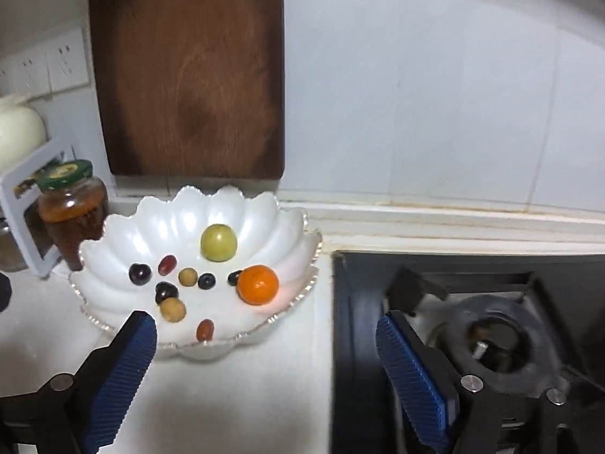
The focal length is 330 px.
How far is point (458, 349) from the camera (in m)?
0.239
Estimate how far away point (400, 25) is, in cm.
33.3
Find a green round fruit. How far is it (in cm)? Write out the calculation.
Pixel: (217, 240)
Edge pixels: (200, 242), (237, 242)
Apparent size = 237 − 200 = 37 px
Actual size ≈ 4.7 cm
Depth = focal length × actual size / apparent size = 330 × 4.7 / 37 = 41.9 cm
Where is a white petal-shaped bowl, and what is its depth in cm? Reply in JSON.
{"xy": [275, 238], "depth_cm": 43.5}
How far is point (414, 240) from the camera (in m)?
0.464
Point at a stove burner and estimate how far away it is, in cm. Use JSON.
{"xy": [493, 338], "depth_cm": 23.7}
